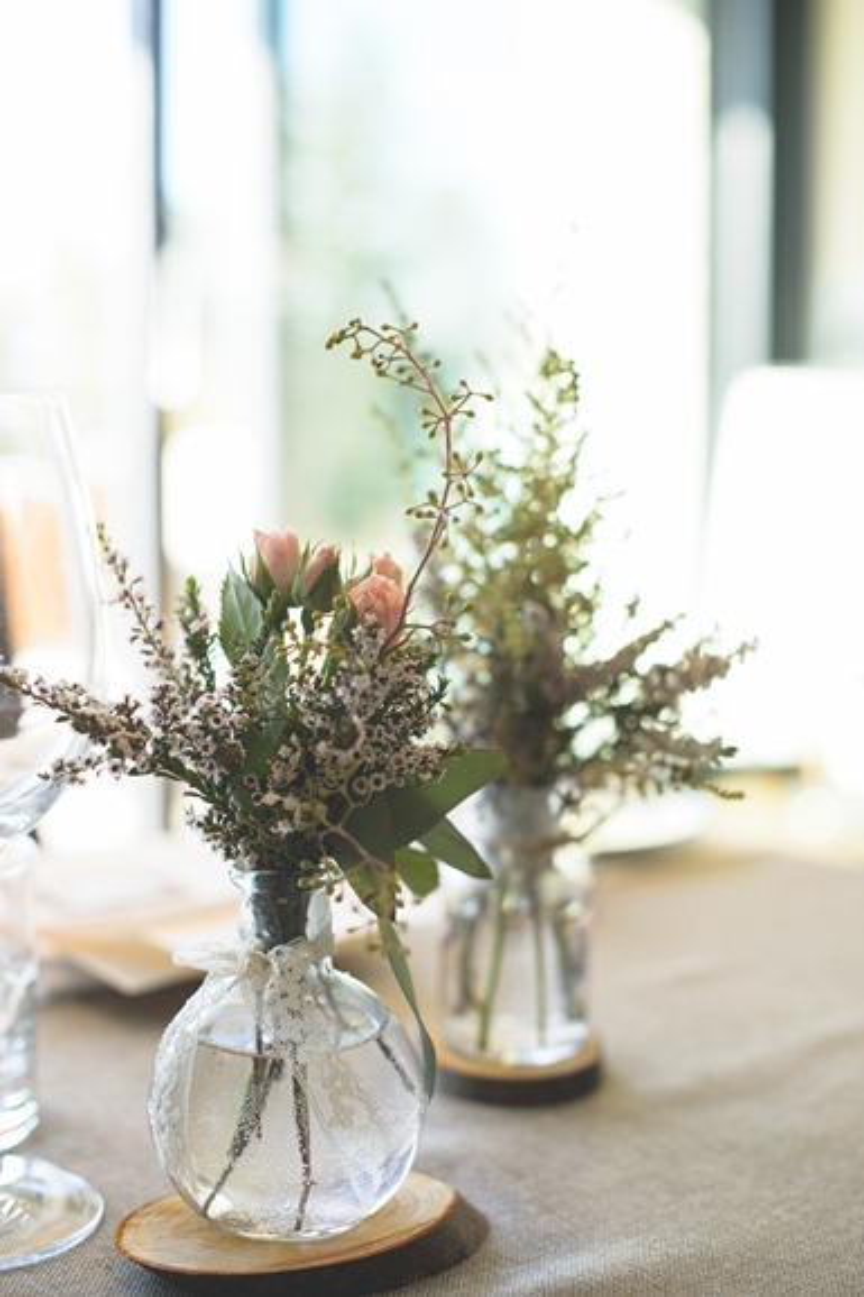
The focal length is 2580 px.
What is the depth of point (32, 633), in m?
0.807
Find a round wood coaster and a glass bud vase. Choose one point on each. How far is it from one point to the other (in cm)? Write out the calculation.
Round wood coaster: at (317, 1262), depth ≈ 75.7 cm
Glass bud vase: at (283, 1078), depth ≈ 76.1 cm
Difference across the image ≈ 5.4 cm
Depth difference = 76.1 - 75.7 = 0.4 cm
Distance = √(difference across the image² + depth difference²) = √(5.4² + 0.4²) = 5.4 cm
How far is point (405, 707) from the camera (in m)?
0.771
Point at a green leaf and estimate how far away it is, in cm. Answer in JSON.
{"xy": [409, 995], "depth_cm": 77.9}
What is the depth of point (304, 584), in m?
0.780
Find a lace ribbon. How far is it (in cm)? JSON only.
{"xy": [268, 986], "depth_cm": 77.1}
